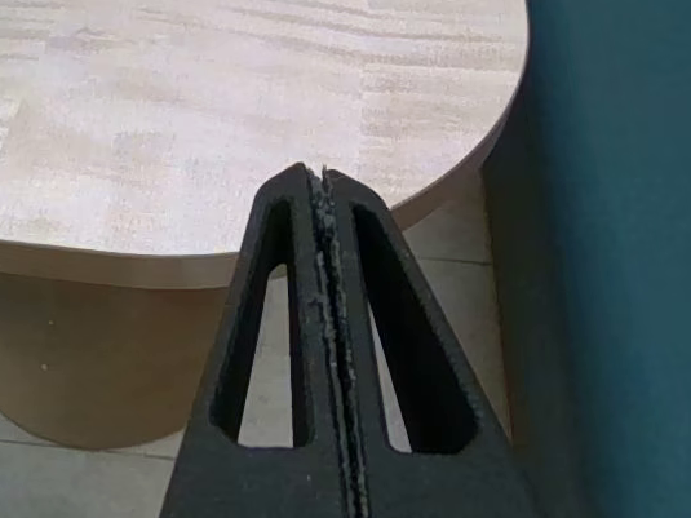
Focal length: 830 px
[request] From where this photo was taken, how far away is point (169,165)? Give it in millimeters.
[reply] 296
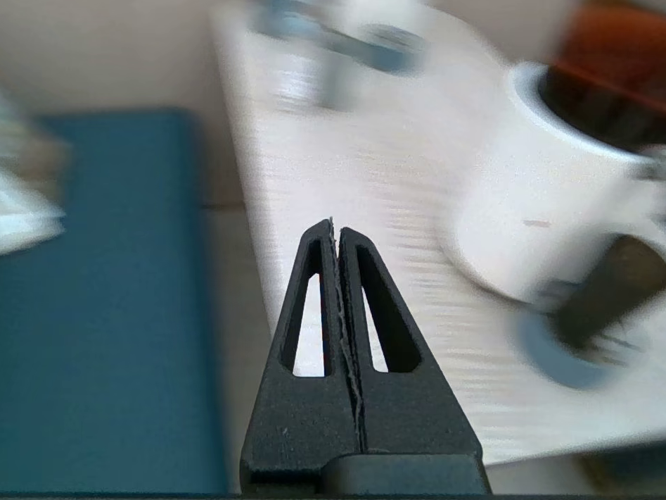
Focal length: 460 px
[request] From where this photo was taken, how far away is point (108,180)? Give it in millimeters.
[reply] 1060
